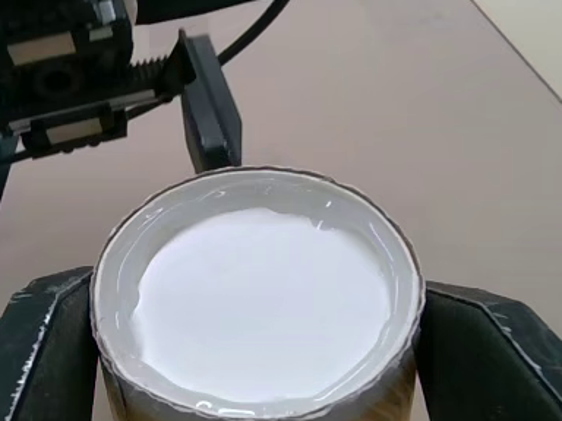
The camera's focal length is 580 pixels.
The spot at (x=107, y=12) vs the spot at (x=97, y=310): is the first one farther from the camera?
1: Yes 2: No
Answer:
1
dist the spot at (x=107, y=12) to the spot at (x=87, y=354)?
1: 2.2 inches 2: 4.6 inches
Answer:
2
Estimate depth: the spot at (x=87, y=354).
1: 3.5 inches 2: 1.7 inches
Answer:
1
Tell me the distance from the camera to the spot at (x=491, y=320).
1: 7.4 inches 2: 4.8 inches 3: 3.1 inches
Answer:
3
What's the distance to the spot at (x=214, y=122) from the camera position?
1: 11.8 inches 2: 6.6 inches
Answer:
2
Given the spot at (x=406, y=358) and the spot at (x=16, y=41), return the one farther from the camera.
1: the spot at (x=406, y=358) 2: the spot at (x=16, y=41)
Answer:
2
